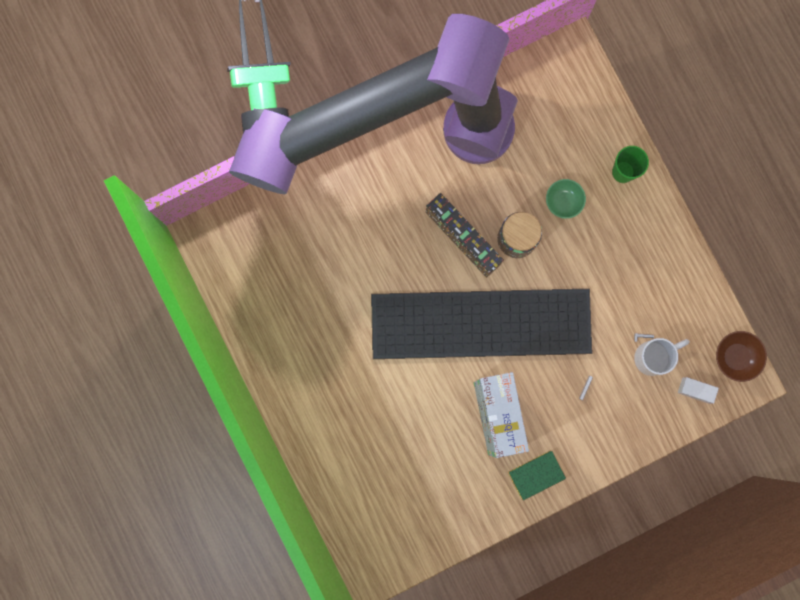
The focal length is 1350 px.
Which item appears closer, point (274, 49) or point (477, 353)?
point (477, 353)

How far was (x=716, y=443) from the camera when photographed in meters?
3.335

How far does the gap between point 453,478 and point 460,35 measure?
2.949 feet

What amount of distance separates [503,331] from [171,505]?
1.104 m

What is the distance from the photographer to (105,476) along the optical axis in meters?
3.326

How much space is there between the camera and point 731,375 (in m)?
2.651

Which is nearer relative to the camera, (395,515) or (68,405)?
(395,515)

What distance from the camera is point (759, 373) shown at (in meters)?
2.638

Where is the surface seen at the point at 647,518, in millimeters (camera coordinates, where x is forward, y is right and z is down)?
(3319, 609, 538)

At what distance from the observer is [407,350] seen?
265.7cm

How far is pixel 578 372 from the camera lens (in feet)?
8.760

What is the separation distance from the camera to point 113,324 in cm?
336.1

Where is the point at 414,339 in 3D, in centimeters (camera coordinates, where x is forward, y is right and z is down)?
(266.2, 2.9, 7.8)

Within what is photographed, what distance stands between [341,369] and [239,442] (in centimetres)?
49.7

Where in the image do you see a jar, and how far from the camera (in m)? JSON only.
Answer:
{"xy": [519, 235], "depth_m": 2.580}

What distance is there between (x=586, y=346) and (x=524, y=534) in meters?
0.819

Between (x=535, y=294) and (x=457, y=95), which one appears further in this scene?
(x=535, y=294)

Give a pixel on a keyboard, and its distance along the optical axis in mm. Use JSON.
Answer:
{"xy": [481, 323], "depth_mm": 2665}

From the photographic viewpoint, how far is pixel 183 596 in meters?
3.300
